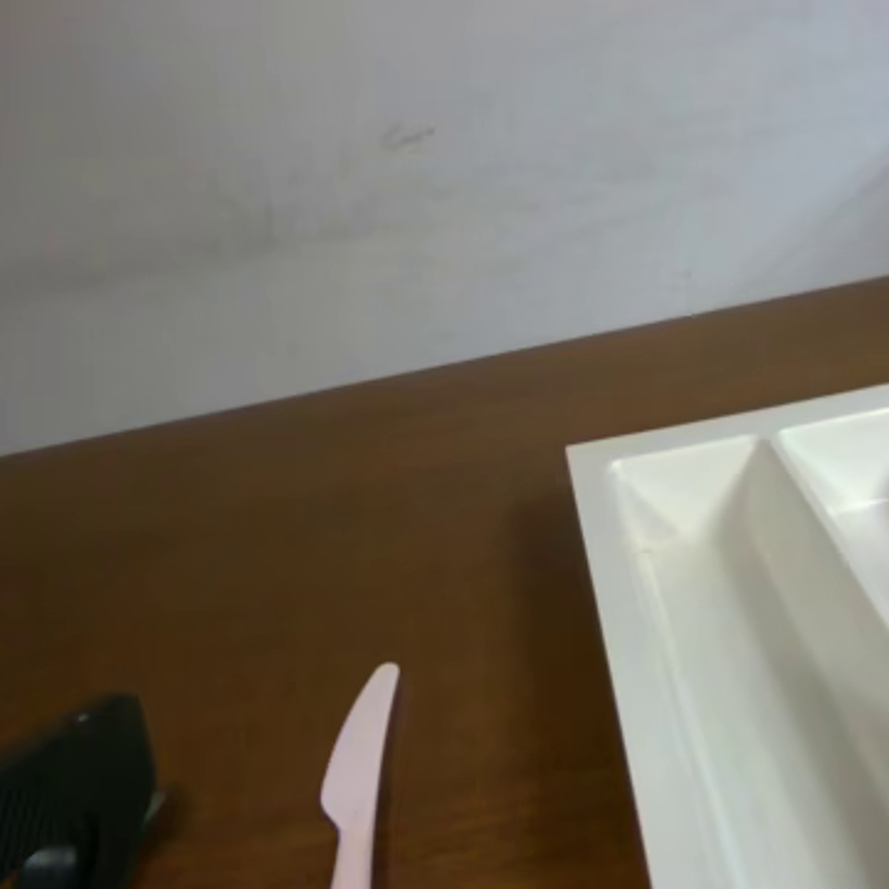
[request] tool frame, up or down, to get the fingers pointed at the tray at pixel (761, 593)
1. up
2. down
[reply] 2
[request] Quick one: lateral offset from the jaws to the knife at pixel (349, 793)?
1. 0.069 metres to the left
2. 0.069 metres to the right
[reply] 1
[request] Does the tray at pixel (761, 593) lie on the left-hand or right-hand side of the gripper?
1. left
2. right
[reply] 2
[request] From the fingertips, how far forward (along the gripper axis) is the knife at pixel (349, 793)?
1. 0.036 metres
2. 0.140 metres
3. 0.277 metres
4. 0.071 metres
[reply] 2
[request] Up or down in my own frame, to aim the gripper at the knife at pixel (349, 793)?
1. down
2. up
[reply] 1
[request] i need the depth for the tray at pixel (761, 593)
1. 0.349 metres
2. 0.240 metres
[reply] 1
